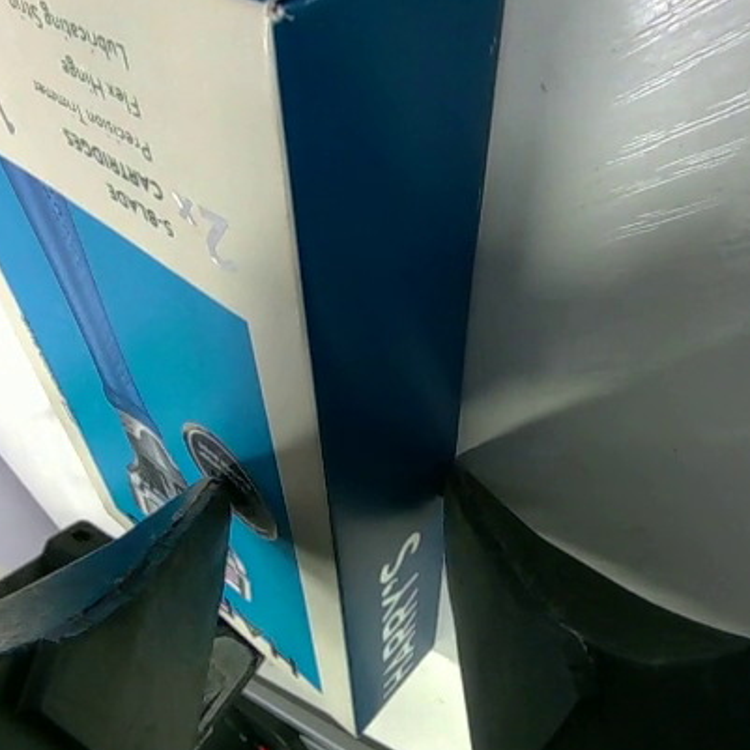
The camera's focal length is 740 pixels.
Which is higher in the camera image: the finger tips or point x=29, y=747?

the finger tips

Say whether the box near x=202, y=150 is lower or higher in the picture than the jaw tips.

higher

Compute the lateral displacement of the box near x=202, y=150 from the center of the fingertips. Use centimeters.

left 1.1

